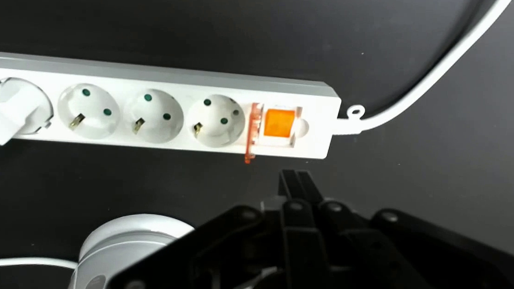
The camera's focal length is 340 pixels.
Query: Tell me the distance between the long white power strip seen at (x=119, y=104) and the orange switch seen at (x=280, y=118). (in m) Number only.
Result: 0.109
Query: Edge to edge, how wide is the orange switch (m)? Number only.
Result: 0.019
